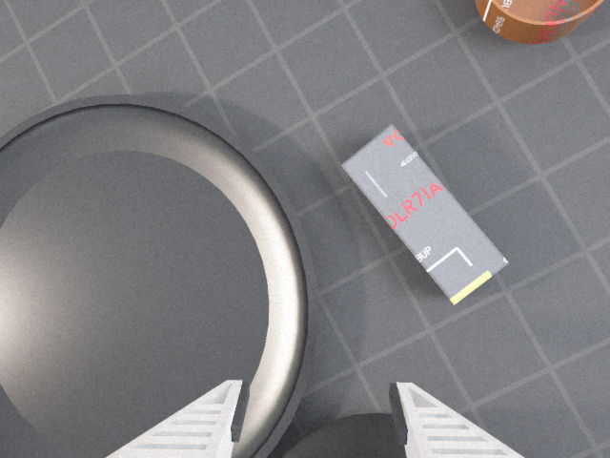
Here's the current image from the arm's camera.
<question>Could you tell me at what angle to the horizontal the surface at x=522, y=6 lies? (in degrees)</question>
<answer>0 deg</answer>
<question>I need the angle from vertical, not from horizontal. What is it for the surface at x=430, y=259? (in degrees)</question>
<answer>90 deg</answer>
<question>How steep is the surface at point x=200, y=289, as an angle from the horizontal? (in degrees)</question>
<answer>0 deg</answer>
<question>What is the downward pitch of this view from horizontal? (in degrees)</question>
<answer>79 deg</answer>
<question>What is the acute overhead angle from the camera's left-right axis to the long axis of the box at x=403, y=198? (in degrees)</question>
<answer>52 deg</answer>
